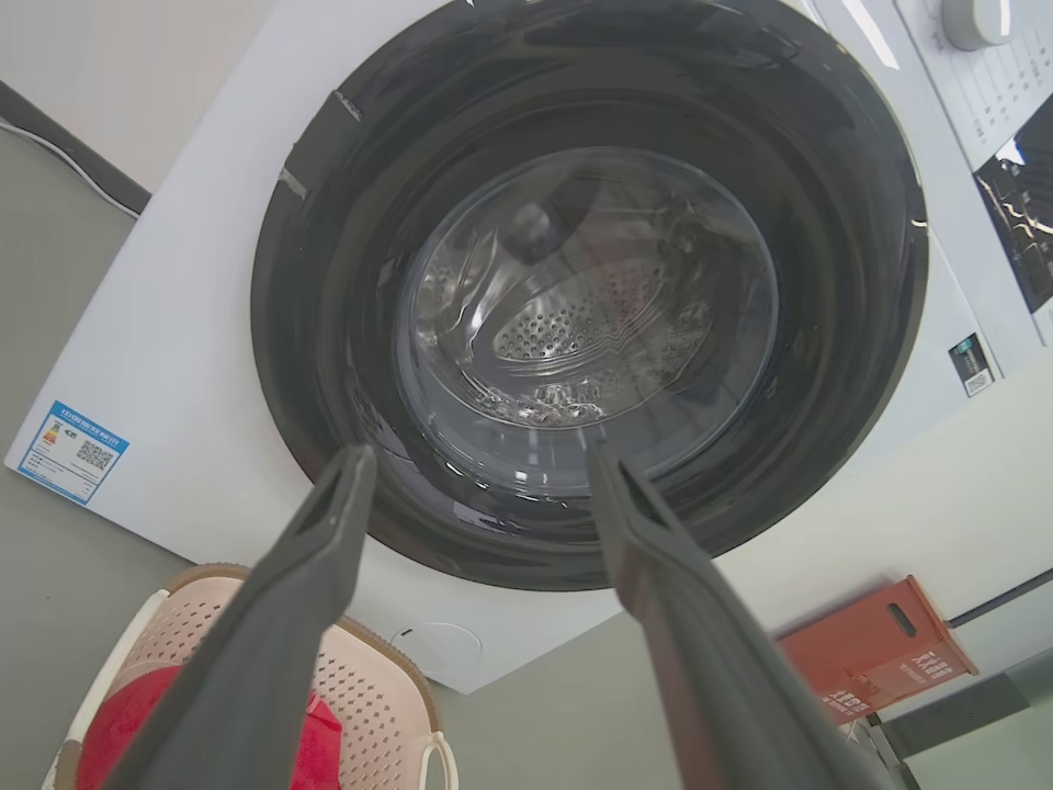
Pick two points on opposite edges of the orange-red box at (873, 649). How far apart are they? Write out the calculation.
True size: about 26.0 cm
Endpoints: (849, 602), (900, 700)
Size in pixels = sqrt((900 - 849)^2 + (700 - 602)^2) = 110 px
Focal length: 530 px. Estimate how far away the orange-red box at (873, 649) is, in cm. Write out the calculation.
Distance from the camera = focal length * true size / size in pixels = 530 * 26.0 / 110 = 125.3 cm
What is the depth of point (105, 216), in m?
0.747
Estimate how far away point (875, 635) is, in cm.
116.4
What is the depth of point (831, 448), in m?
0.414
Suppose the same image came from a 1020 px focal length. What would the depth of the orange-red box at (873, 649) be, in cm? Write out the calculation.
Distance from the camera = focal length * true size / size in pixels = 1020 * 26.0 / 110 = 241.1 cm
